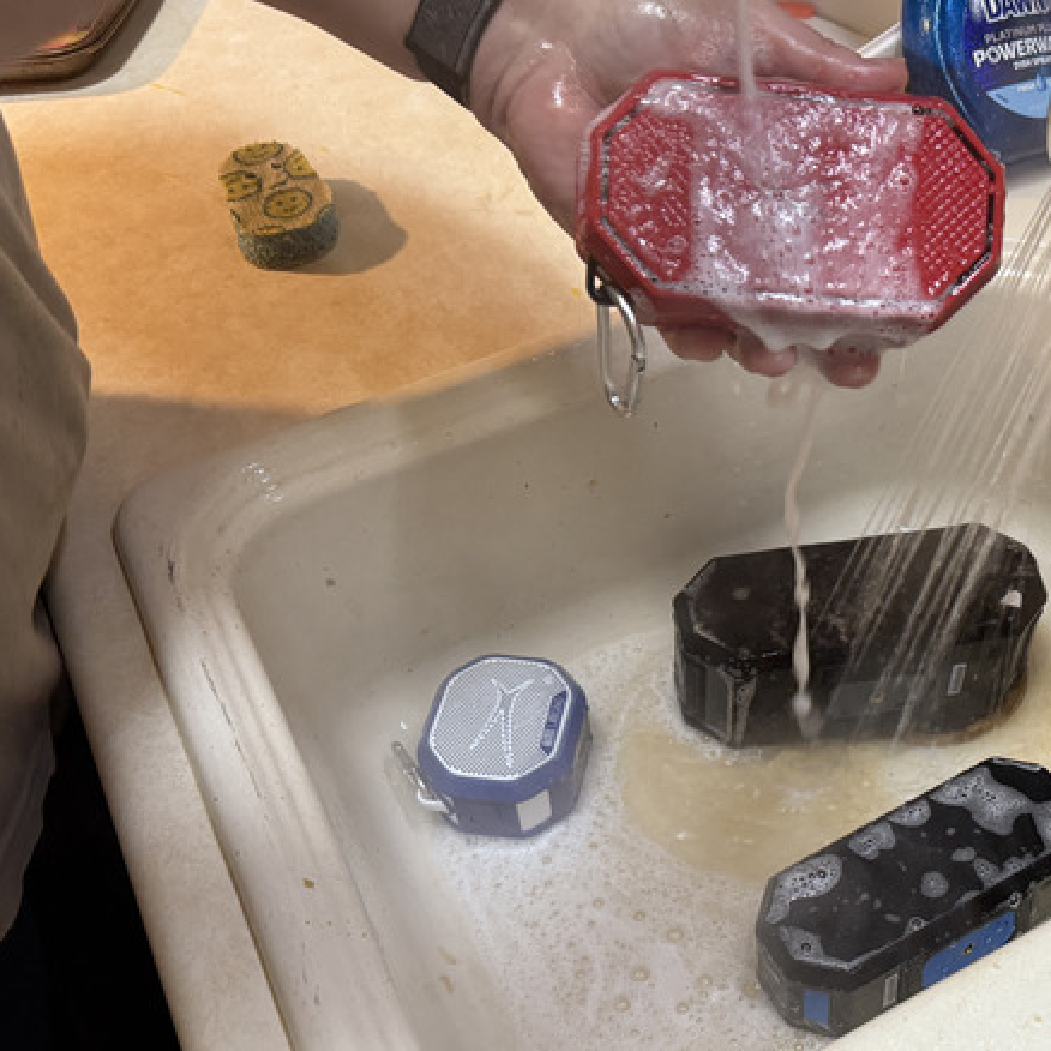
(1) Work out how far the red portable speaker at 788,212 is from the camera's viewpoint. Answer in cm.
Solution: 57.2 cm
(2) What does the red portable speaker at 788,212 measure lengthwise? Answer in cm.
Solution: 14.0 cm
